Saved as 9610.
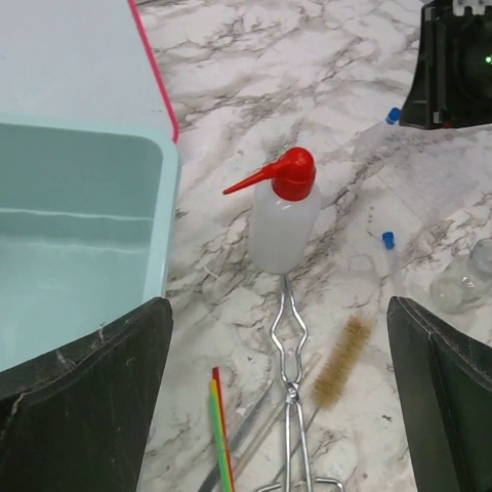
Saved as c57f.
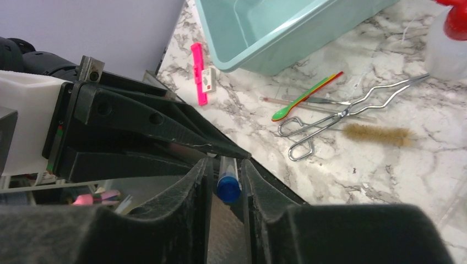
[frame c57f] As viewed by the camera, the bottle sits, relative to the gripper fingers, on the right.
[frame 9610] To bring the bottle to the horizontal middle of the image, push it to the left.
